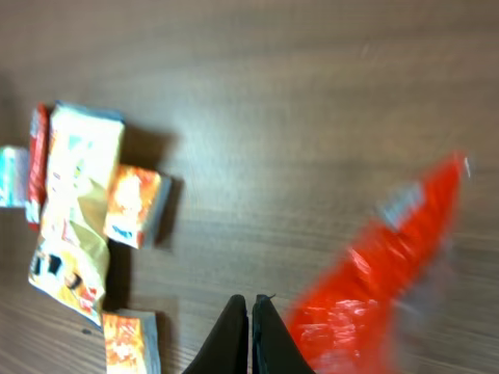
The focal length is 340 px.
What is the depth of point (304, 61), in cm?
28.7
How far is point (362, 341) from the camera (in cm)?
25.7
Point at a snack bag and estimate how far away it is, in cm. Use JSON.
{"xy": [71, 258], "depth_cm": 35.6}
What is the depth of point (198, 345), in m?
0.316
